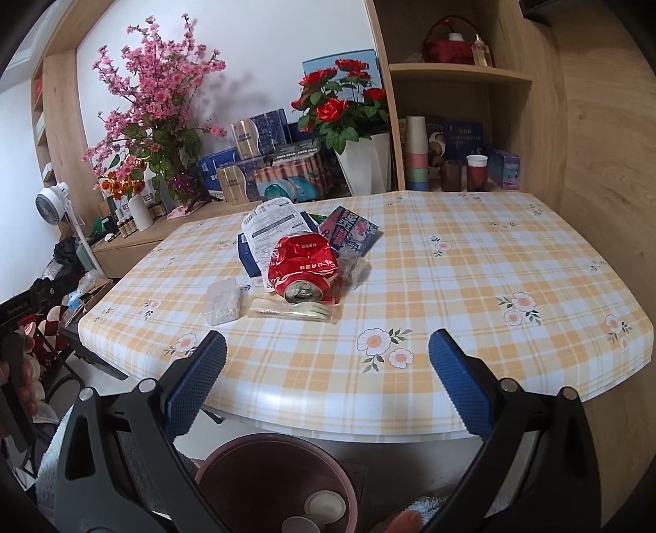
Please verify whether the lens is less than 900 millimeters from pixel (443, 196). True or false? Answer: true
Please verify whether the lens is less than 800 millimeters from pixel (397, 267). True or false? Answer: true
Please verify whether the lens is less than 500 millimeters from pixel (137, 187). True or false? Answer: false
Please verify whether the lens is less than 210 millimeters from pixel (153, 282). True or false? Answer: false
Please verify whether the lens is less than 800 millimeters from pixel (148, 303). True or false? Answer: true
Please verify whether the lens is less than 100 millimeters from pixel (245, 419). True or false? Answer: false
